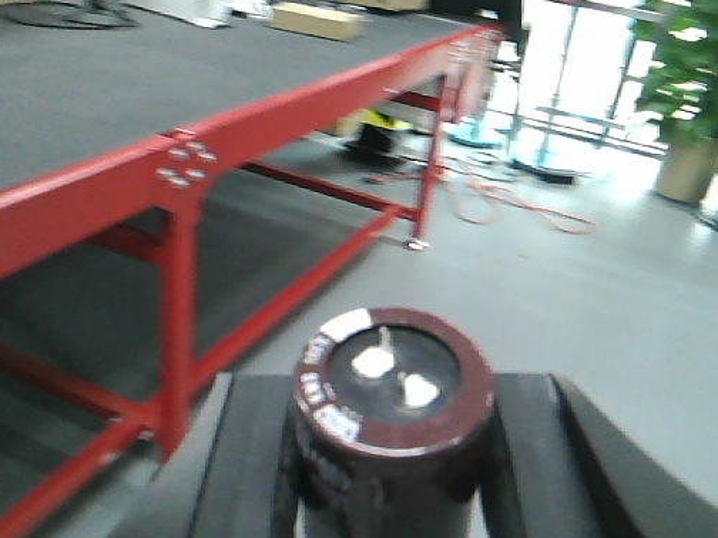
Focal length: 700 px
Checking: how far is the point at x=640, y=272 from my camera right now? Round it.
249 centimetres or so.

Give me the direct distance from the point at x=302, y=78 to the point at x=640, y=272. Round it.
Looks like 154 centimetres.

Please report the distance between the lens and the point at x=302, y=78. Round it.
Around 153 centimetres.

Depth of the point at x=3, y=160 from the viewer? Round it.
Approximately 95 centimetres.

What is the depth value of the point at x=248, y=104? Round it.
130 centimetres, roughly.

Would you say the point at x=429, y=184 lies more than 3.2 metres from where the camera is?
No.

